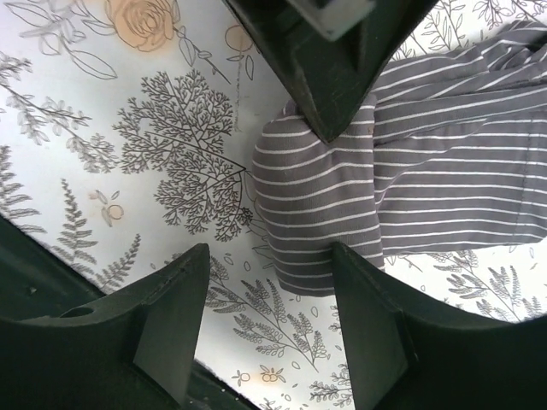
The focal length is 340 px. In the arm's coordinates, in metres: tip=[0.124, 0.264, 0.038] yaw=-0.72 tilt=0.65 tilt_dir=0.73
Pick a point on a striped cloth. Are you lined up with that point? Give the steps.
Striped cloth: pixel (436, 168)
Spot straight below the gripper: (269, 248)
Offset right in the picture: about 0.080 m
Offset up in the picture: about 0.034 m
Picture right, in the arm's axes = (cos(yaw), sin(yaw)) = (cos(-0.72), sin(-0.72)) = (0.752, -0.659)
Picture up, in the arm's axes = (-sin(yaw), cos(yaw)) = (0.659, 0.752)
Move = offset right * picture right + offset up * picture up = 0.080 * (0.752, -0.659) + 0.034 * (0.659, 0.752) = (0.083, -0.027) m
New position = tip + move = (0.124, 0.264) + (0.083, -0.027) = (0.207, 0.237) m
Distance to move = sqrt(0.083^2 + (-0.027)^2) = 0.087 m
Lined up (within 0.02 m)? 0.087 >= 0.02, so no
